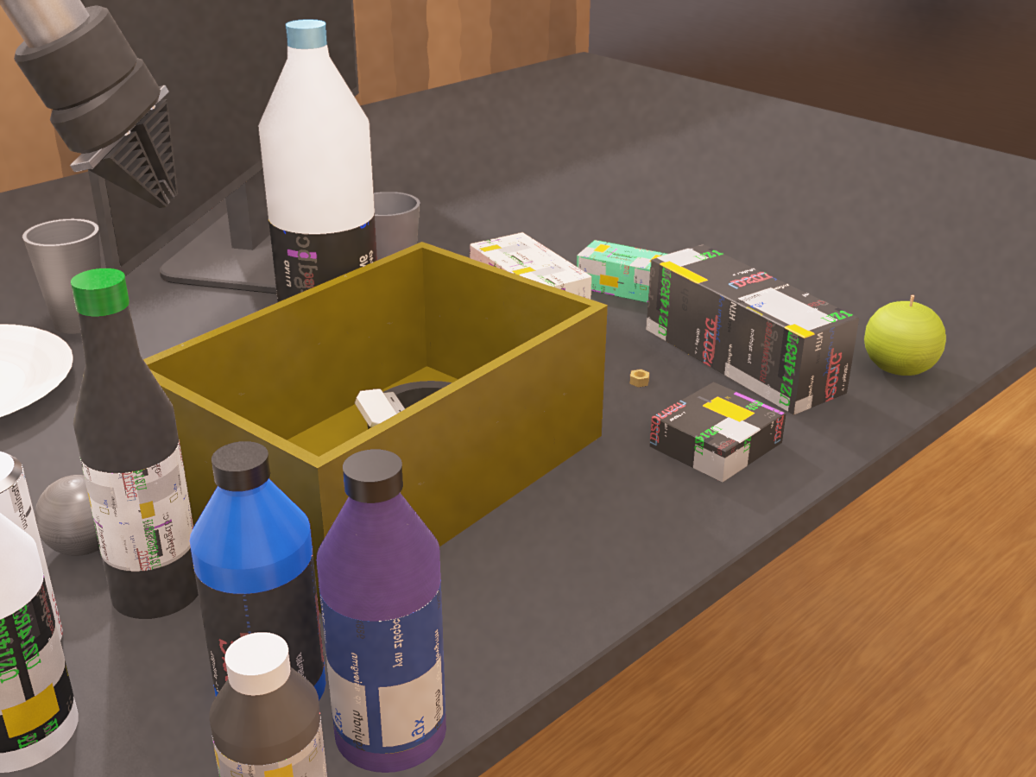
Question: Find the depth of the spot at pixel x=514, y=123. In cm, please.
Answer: 173.0

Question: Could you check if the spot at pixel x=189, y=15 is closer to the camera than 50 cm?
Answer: No

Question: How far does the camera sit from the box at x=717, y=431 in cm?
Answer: 91.8

